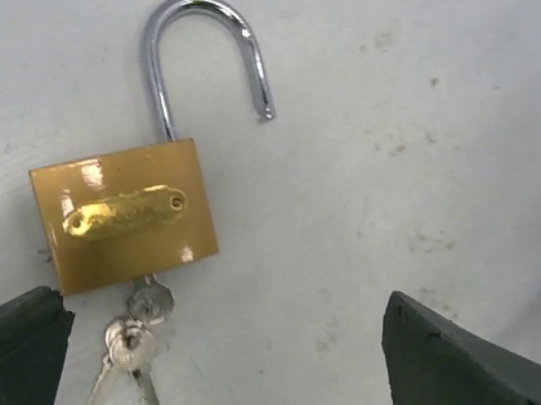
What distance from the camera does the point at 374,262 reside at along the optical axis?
0.28 metres

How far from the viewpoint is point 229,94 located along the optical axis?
254 mm

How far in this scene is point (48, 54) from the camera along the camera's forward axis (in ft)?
0.73

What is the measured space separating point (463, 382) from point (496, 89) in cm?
26.2

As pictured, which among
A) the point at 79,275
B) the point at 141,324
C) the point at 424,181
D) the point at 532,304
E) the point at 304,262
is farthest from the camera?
the point at 532,304

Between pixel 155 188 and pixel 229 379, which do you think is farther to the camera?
pixel 229 379

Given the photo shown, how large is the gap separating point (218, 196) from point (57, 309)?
121mm

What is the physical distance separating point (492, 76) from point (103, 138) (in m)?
0.21

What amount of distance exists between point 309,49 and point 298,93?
2.2 cm

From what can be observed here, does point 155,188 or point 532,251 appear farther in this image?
point 532,251

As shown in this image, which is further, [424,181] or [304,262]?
[424,181]

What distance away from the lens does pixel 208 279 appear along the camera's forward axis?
247 mm

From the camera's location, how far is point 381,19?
0.29m

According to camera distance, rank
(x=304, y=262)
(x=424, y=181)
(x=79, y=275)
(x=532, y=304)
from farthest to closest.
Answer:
(x=532, y=304) > (x=424, y=181) > (x=304, y=262) > (x=79, y=275)

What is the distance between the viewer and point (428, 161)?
299 millimetres

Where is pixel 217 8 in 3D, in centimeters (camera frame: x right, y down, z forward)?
(-2.4, -8.5, 24.8)

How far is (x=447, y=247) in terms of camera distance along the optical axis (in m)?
0.30

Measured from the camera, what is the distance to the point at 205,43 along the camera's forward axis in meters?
0.25

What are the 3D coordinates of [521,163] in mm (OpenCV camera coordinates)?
(142, -21, 325)

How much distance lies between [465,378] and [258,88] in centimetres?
18.8

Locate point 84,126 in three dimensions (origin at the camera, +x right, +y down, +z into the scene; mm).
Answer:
(-77, -31, 227)

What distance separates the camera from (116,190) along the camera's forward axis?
216mm

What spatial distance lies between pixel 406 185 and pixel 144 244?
142 mm
